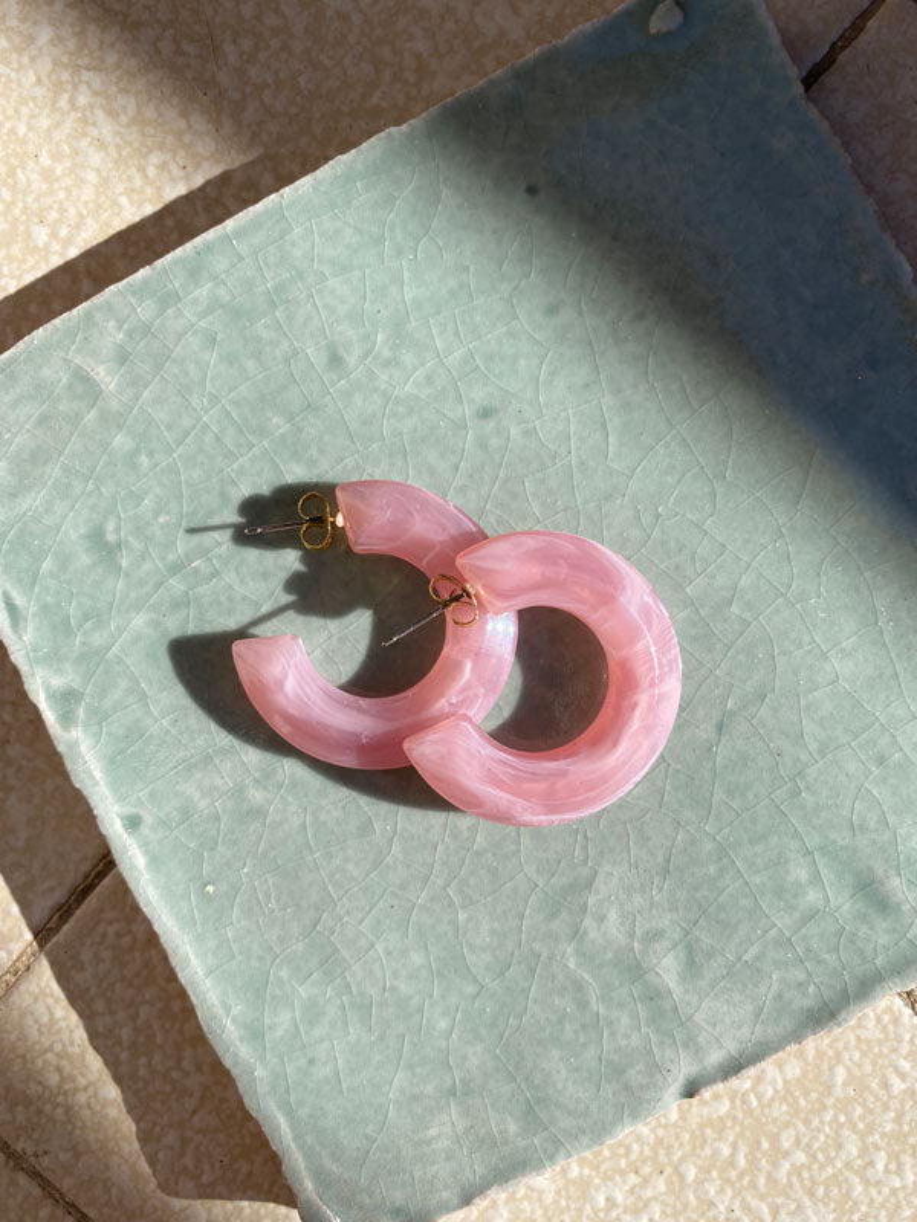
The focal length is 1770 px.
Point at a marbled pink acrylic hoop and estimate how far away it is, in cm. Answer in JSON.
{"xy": [619, 711], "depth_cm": 18.9}
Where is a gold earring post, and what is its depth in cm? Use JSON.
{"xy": [306, 523], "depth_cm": 19.5}
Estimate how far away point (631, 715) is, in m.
0.189
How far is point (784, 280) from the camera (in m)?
0.198
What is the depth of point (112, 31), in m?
0.216
